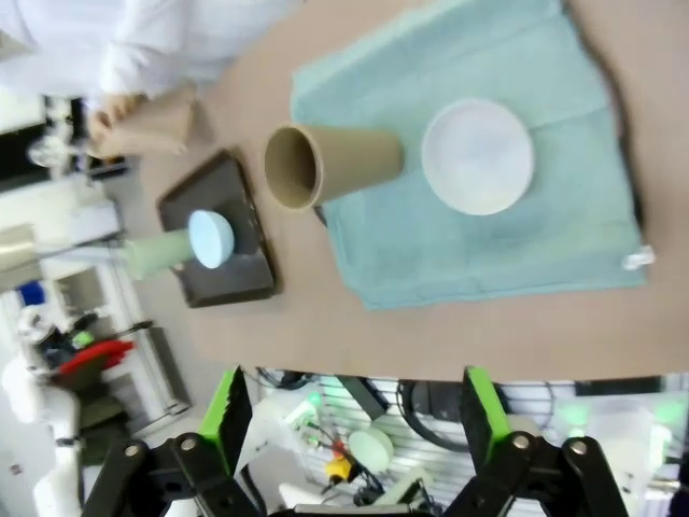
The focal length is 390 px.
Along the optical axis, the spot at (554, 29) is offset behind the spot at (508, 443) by 7.6in.
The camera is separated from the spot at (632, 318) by 13.2in.
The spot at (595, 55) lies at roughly 11.0in from the camera.
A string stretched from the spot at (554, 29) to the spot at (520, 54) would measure 1.8in.
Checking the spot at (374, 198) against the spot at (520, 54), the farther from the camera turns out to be the spot at (374, 198).
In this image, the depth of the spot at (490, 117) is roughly 13.8in.
